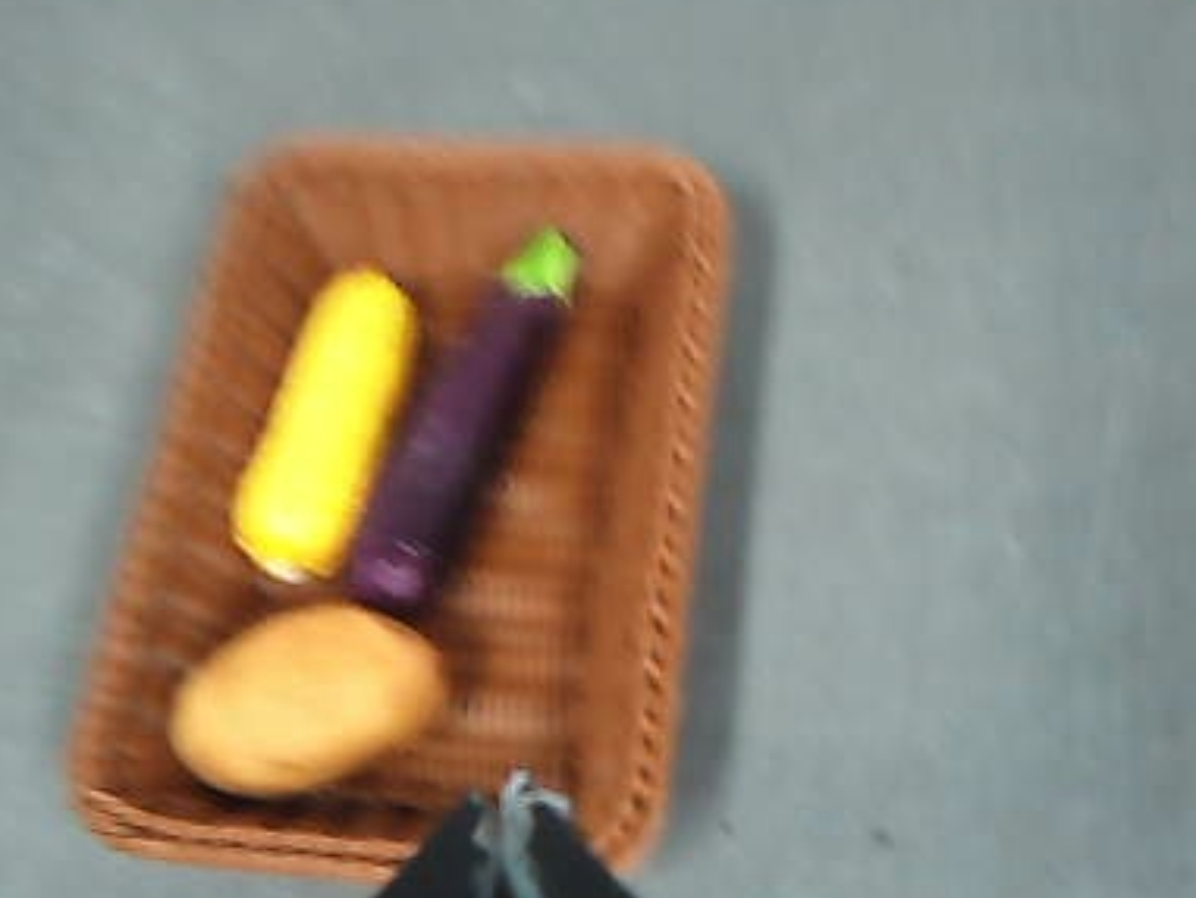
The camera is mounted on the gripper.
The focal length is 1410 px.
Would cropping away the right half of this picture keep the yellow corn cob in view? Yes
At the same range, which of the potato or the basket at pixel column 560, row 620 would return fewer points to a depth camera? The potato
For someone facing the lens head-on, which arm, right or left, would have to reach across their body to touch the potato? Left
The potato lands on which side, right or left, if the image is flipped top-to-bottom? Left
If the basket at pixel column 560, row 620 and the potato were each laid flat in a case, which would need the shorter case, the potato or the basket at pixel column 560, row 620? The potato
